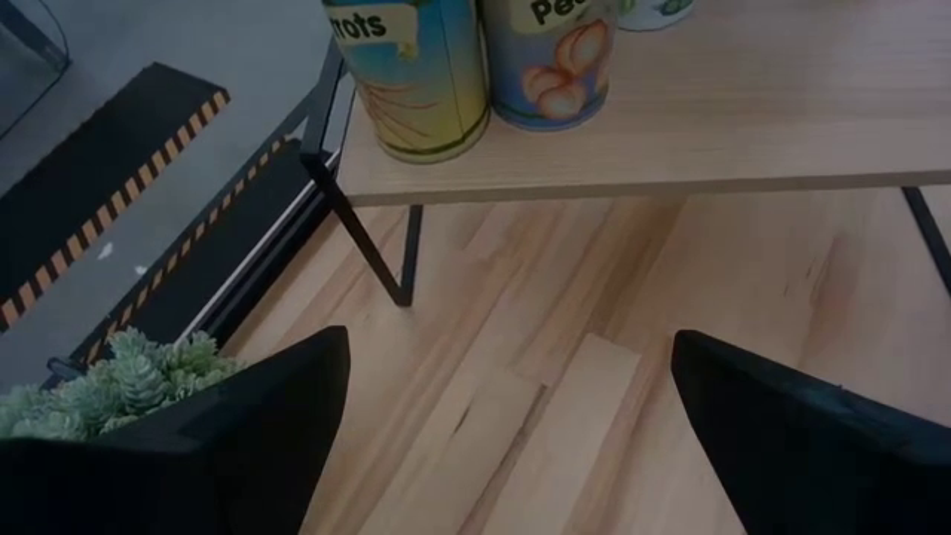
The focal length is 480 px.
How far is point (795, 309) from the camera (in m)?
0.346
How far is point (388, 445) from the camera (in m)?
0.339
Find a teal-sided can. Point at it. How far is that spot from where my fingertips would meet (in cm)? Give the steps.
Where the fingertips would meet: at (523, 356), depth ≈ 11.0 cm
Teal-sided can: at (550, 36), depth ≈ 21.0 cm
Forward = object depth - fingertip depth = 21.0 - 11.0 = 10.0 cm
Right of the fingertips ≈ 2.1 cm
Down from the fingertips ≈ -12.2 cm
Straight-line distance = sqrt(forward^2 + right^2 + down^2) = sqrt(10.0^2 + 2.1^2 + (-12.2)^2) = 15.9 cm
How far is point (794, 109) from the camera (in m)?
0.247
